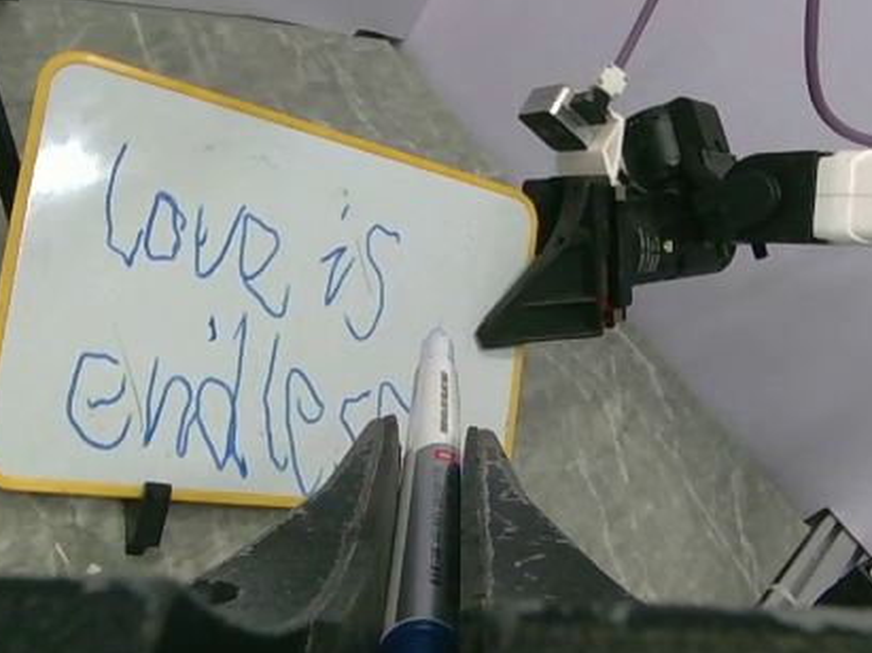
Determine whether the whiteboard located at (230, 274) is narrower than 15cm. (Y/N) N
